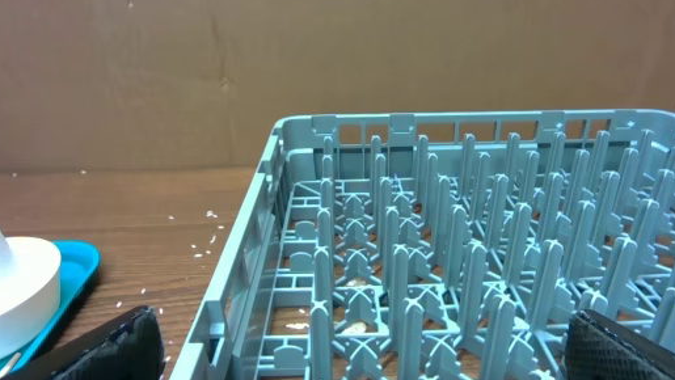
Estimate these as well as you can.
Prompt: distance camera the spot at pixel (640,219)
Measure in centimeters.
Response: About 36.9 cm

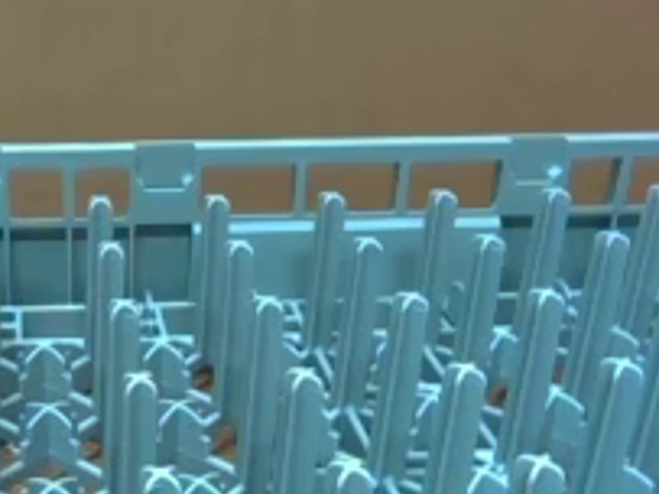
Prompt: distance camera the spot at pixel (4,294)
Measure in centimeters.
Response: About 50.1 cm

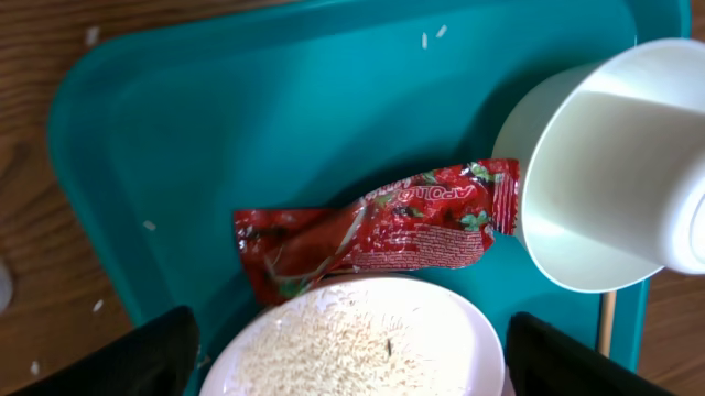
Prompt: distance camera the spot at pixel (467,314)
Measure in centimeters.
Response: About 21.2 cm

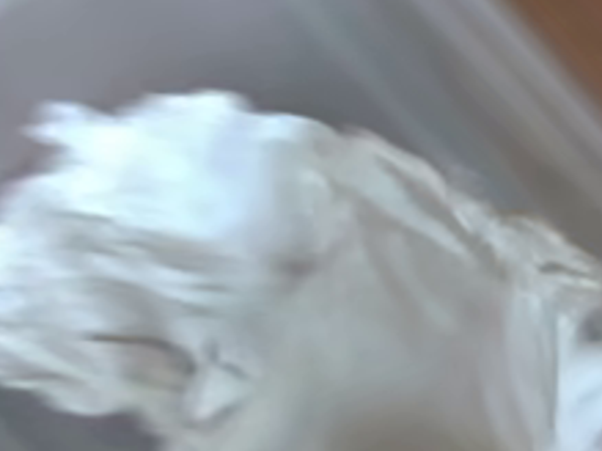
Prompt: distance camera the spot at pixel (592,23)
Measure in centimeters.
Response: About 31.1 cm

